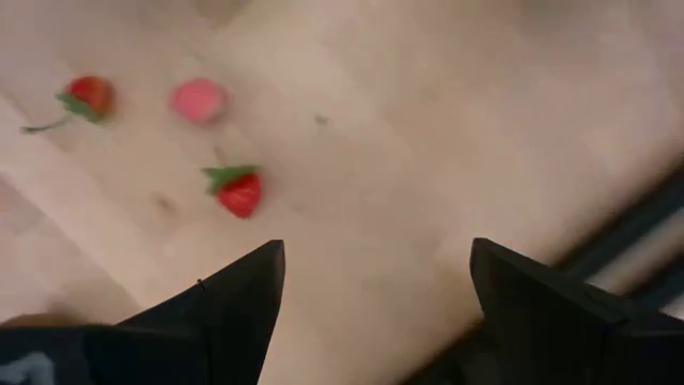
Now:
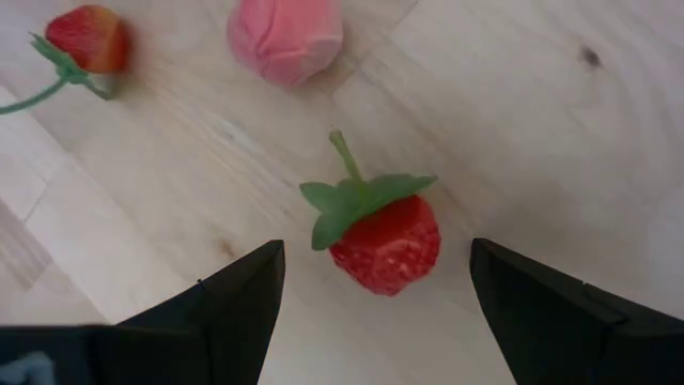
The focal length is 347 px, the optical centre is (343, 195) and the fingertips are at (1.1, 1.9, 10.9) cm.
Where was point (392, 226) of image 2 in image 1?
[241, 185]
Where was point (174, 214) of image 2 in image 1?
[133, 186]
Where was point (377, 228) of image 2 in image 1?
[235, 185]
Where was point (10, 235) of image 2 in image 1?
[8, 200]
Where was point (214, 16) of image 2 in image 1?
[158, 87]
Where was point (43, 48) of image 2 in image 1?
[64, 98]
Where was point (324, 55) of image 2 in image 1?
[214, 114]
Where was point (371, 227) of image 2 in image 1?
[232, 184]
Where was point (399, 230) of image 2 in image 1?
[244, 186]
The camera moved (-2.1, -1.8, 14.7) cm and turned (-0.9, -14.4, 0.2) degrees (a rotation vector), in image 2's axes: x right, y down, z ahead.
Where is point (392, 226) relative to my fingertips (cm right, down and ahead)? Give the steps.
Same point in image 1: (241, 185)
Lens distortion: small
Corrected for the turn = (241, 185) rotated by (0.9, 14.4, -0.2) degrees = (331, 180)
Shift in x = 331 - 392 = -61 px
Pixels from centre = 331 - 343 = -12 px
Depth = (focal length · move right - pixels from centre · move ahead) / shift = (347 · (-2.1) - (-12) · 14.7) / (-61) = (-728.7 - (-176.4)) / (-61) = -552.3 / (-61) = 9.1 cm
Right of the camera = (x - centre x) · depth / focal length = (392 - 343) · 9.1 / 347 = 1.3 cm
Down from the camera = (y - centre y) · depth / focal length = (226 - 195) · 9.1 / 347 = 0.8 cm
Offset = (right, down, depth) - fingertips = (1.3, 0.8, 9.1) - (1.1, 1.9, 10.9) = (0.2, -1.1, -1.8) cm
Would the fingertips close on that exact spot? maybe
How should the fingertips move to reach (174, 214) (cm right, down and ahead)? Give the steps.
Same point in image 1: (133, 186)
Lens distortion: small
Corrected for the turn = (133, 186) rotated by (0.9, 14.4, -0.2) degrees = (238, 182)
Shift in x = 238 - 174 = 64 px
Pixels from centre = 238 - 343 = -105 px
Depth = (focal length · move right - pixels from centre · move ahead) / shift = (347 · (-2.1) - (-105) · 14.7) / 64 = (-728.7 - (-1543.5)) / 64 = 814.8 / 64 = 12.7 cm
Right of the camera = (x - centre x) · depth / focal length = (174 - 343) · 12.7 / 347 = -6.2 cm
Down from the camera = (y - centre y) · depth / focal length = (214 - 195) · 12.7 / 347 = 0.7 cm
Offset = (right, down, depth) - fingertips = (-6.2, 0.7, 12.7) - (1.1, 1.9, 10.9) = (-7.3, -1.2, 1.8) cm
Would the fingertips close on that exact spot? no
